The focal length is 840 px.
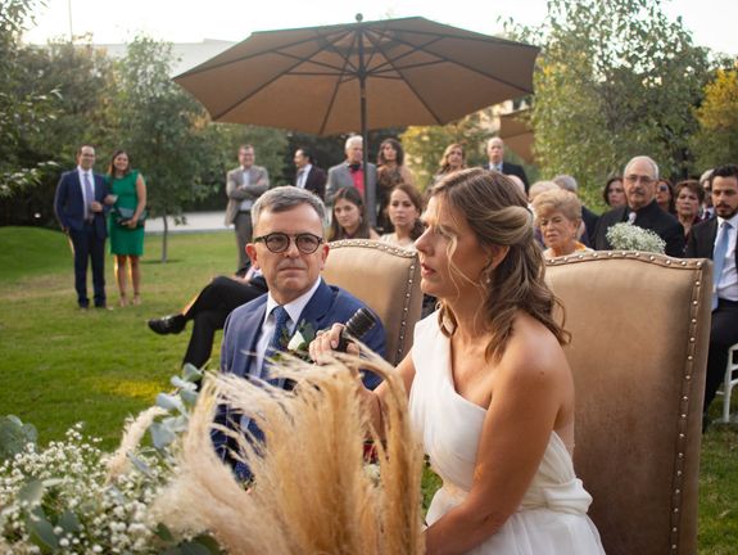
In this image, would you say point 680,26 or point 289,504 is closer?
point 289,504

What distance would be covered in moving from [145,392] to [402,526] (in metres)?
6.64

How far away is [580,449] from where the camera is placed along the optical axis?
102 inches

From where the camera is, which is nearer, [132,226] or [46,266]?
[132,226]

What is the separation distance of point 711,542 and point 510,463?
9.11ft

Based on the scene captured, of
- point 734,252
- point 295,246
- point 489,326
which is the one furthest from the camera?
point 734,252

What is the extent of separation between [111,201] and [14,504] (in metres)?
12.0

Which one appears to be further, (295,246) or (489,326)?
(295,246)

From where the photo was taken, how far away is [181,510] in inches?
46.6

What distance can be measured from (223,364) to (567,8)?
1190cm

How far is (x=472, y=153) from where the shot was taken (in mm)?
33670

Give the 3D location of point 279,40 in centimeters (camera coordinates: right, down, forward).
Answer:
(-84, -222, 781)

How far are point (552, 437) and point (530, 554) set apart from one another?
1.03 feet

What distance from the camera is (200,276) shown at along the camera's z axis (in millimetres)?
17141

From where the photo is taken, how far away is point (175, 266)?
19.6 metres

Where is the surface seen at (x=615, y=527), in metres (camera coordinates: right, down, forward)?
(0.74, 0.75, 2.50)

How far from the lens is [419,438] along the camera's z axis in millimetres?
1263

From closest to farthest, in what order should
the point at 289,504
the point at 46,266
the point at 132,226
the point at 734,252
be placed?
1. the point at 289,504
2. the point at 734,252
3. the point at 132,226
4. the point at 46,266

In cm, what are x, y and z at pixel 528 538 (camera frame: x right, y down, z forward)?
(43, 71, 227)

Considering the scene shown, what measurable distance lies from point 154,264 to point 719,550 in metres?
17.8

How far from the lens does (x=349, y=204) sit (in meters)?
7.41

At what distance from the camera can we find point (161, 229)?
120ft

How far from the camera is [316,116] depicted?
31.8ft
